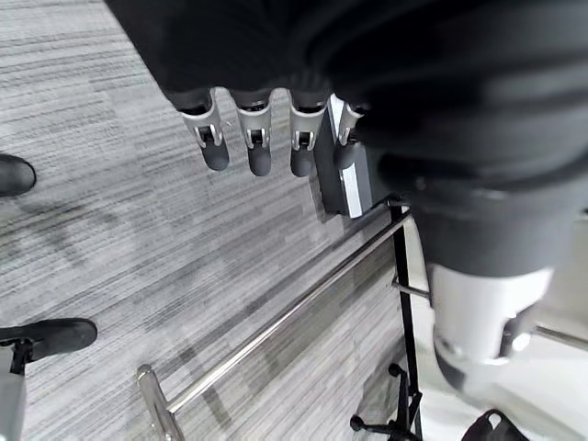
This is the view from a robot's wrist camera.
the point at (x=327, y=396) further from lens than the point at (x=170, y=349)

Yes.

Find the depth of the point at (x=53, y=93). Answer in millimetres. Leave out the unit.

475

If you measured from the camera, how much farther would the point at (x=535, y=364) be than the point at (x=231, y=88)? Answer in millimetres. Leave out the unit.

920

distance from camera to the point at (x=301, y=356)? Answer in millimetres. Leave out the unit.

962

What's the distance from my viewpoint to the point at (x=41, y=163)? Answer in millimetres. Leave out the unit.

480

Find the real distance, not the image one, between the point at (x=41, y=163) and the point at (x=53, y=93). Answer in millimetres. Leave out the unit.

119

